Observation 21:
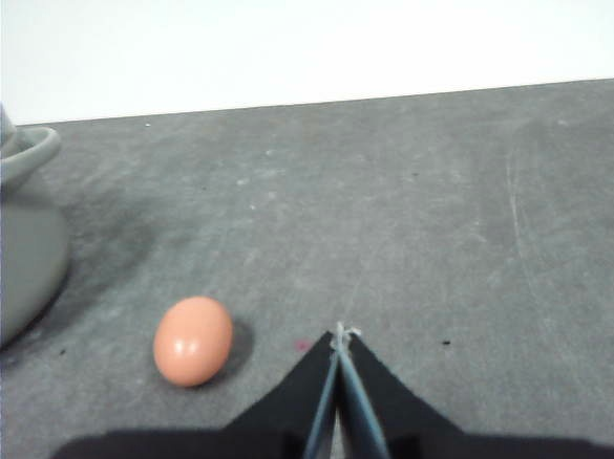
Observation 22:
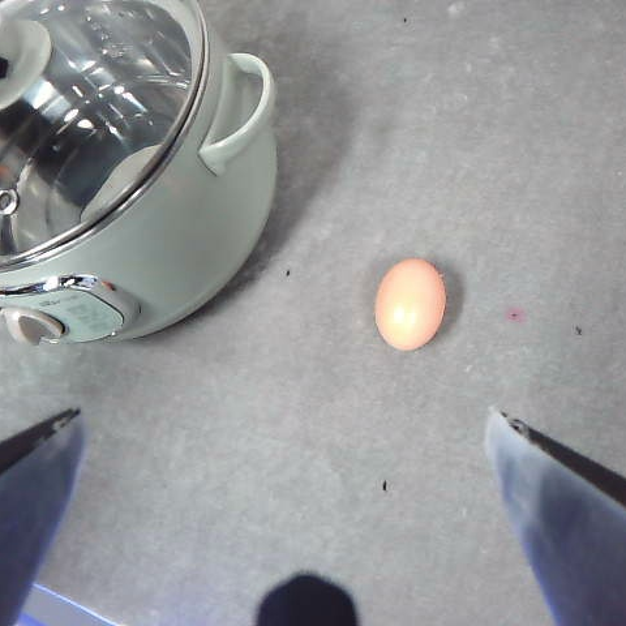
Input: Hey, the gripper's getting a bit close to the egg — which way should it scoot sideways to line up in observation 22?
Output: Right
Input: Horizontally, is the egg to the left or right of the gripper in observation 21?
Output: Left
